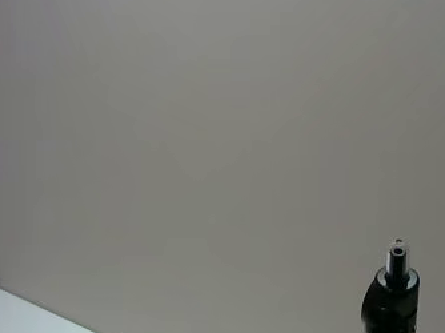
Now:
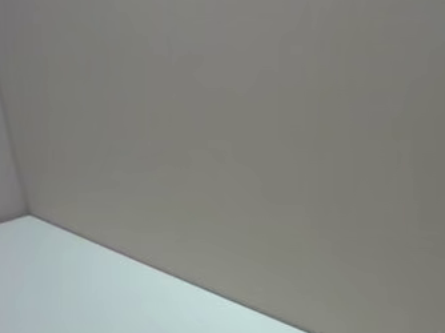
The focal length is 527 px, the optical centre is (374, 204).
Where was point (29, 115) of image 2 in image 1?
[12, 188]
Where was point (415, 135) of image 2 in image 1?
[367, 217]
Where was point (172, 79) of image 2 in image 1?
[153, 160]
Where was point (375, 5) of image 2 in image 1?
[336, 104]
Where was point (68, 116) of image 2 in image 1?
[50, 190]
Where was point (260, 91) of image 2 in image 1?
[232, 173]
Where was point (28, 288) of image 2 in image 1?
out of view
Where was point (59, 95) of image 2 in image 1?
[44, 170]
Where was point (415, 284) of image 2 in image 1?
out of view
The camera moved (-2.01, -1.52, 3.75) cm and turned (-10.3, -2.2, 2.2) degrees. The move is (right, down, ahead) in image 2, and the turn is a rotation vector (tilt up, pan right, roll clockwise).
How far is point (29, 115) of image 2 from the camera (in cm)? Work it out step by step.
Same point in image 1: (12, 188)
Lens distortion: small
With the camera's turn undone = (12, 188) rotated by (10.3, 2.2, -2.2) degrees = (32, 107)
Parallax in y = 107 - 115 = -8 px, too small to triangulate
Depth ≈ 68.1 cm
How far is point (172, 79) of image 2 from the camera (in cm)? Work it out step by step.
Same point in image 1: (153, 160)
Lens distortion: small
With the camera's turn undone = (153, 160) rotated by (10.3, 2.2, -2.2) degrees = (167, 72)
Parallax in y = 72 - 79 = -7 px, too small to triangulate
Depth ≈ 50.9 cm
